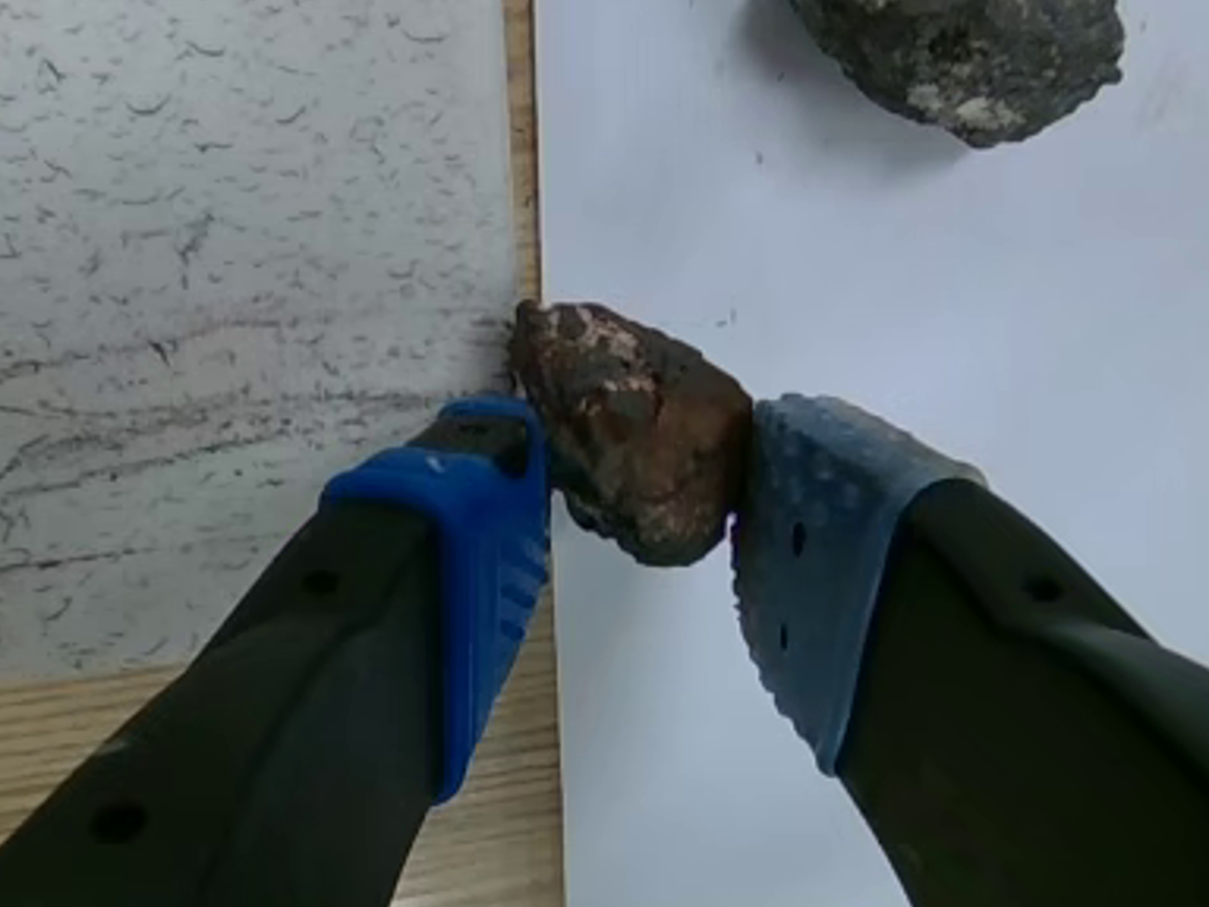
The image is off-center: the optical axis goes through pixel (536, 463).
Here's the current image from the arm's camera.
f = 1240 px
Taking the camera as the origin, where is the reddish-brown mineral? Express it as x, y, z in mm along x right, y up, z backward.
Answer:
[11, 4, -127]
